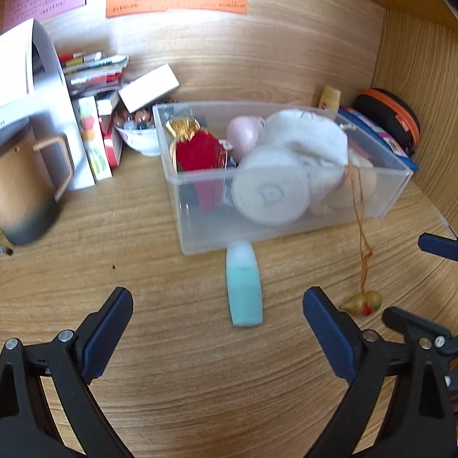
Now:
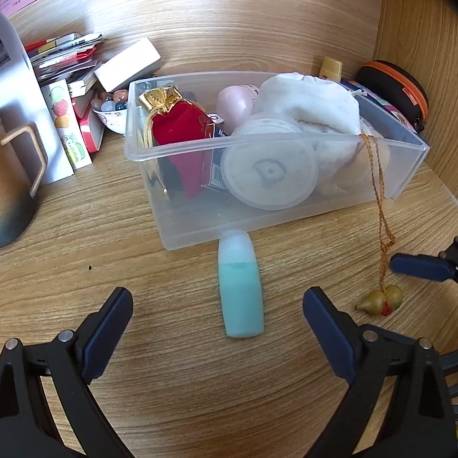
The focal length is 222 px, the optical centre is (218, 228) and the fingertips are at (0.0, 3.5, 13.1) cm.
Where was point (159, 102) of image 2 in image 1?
[182, 130]
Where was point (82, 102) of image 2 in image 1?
[106, 119]
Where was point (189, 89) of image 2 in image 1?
[203, 116]
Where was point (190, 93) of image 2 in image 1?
[202, 117]
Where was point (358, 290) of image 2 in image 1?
[342, 294]
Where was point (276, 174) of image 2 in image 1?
[276, 196]
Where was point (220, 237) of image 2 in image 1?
[228, 246]
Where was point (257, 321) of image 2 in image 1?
[257, 315]
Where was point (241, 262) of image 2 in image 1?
[245, 266]
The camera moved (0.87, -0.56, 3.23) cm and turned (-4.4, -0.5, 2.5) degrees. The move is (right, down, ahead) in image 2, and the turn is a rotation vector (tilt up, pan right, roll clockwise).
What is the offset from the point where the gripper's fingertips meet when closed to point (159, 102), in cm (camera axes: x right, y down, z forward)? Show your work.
Same point in image 1: (182, 130)
Lens distortion: too large to triangulate
Depth by eye ≈ 13.4 cm
Right of the camera ≈ -4.1 cm
Down from the camera ≈ -8.8 cm
Offset = (right, down, depth) − fingertips = (-4.1, -8.8, 13.4) − (0.0, 3.5, 13.1) = (-4.1, -12.3, 0.3) cm
Would the fingertips close on that exact spot? no
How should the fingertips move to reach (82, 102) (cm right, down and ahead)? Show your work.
Same point in image 1: (106, 119)
Lens distortion: too large to triangulate
Depth by eye ≈ 17.4 cm
Right of the camera ≈ -14.3 cm
Down from the camera ≈ -13.3 cm
Offset = (right, down, depth) − fingertips = (-14.3, -13.3, 17.4) − (0.0, 3.5, 13.1) = (-14.3, -16.8, 4.3) cm
Would the fingertips close on that exact spot? no
